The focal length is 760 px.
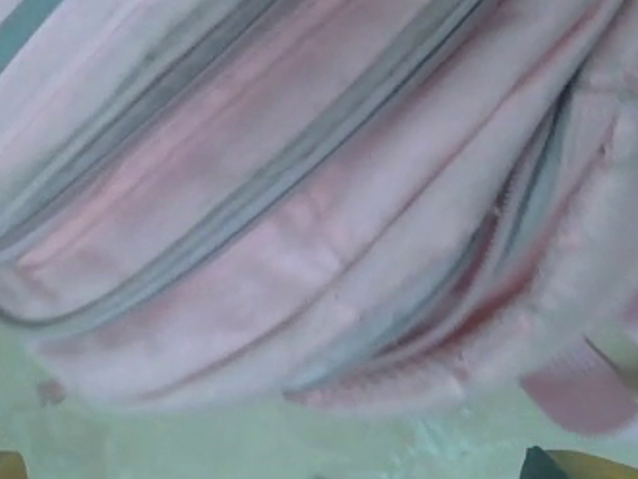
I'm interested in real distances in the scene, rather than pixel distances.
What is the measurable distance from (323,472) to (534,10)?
7.50 inches

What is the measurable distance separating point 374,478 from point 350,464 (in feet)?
0.034

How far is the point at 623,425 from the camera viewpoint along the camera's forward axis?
0.760ft

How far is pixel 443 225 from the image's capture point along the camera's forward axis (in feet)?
0.628

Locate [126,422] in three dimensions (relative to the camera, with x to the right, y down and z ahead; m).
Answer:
(-0.093, 0.088, 0.365)

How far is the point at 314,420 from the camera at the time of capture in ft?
0.981

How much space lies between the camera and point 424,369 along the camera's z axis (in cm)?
21.4

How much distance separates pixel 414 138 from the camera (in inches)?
7.46

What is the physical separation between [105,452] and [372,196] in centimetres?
24.6

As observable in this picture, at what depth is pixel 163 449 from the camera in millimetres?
350

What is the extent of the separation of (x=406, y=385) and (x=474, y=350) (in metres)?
0.024

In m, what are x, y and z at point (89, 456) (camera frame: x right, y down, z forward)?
(-0.117, 0.110, 0.383)

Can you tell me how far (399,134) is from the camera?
0.628 feet

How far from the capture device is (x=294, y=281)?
205 millimetres

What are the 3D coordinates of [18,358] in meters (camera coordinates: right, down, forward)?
(-0.169, 0.066, 0.419)

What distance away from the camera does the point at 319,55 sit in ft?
0.605
